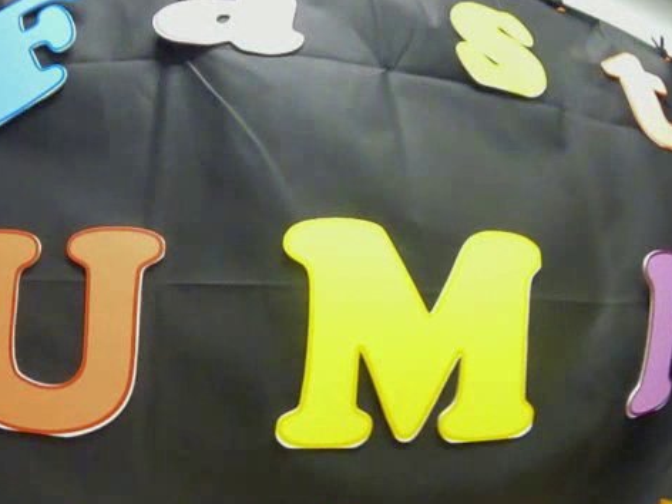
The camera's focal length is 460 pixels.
What's the range from the camera to the point at (x=282, y=221)? A rough figure will do. Answer: The camera is 535 millimetres from the point at (x=282, y=221).
Nearer to camera: the point at (x=571, y=144), or the point at (x=227, y=450)? Answer: The point at (x=227, y=450) is in front.
Calculate the distance from the point at (x=217, y=120) to the point at (x=571, y=144). A rough figure will do. Answer: Straight line: 547 millimetres.
quick q: the point at (x=319, y=219) under 900 millimetres from the cam? Answer: Yes.
Looking at this photo, what's the depth of the point at (x=217, y=120)? A rough figure will do. Answer: Depth: 552 millimetres.
